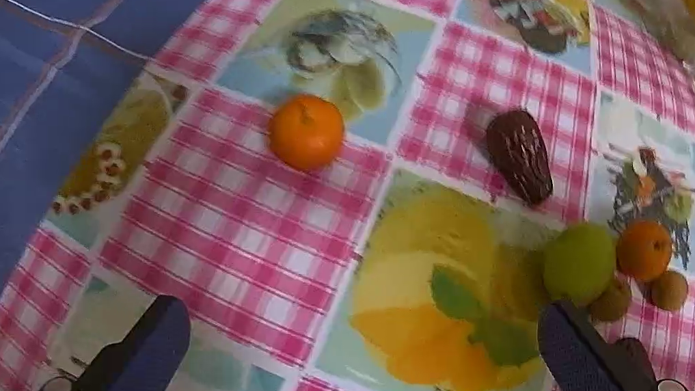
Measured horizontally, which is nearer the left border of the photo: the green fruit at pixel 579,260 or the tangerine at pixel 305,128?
The tangerine
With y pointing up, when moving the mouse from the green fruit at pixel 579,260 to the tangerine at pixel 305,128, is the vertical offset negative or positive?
Positive
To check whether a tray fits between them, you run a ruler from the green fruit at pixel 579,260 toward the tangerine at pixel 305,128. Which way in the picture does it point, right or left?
Left
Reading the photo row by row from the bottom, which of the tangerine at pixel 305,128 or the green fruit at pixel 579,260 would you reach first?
The green fruit
